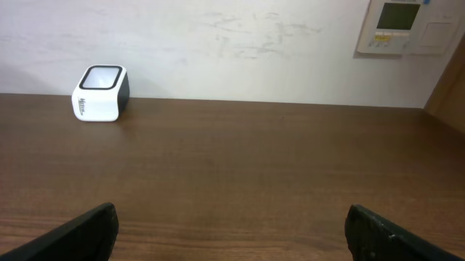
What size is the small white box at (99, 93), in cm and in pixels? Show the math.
Actual size ≈ 11.1 cm
Edges: (73, 93), (128, 93)
Size in the image = 128 - 73 = 55 px
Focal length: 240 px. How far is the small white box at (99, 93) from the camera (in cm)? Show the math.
Distance = focal length × actual size / size in the image = 240 × 11.1 / 55 = 48.4 cm
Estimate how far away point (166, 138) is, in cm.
45.2
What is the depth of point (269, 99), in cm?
62.8
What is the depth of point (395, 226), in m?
0.072
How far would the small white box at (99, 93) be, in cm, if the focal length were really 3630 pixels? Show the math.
Distance = focal length × actual size / size in the image = 3630 × 11.1 / 55 = 732.6 cm
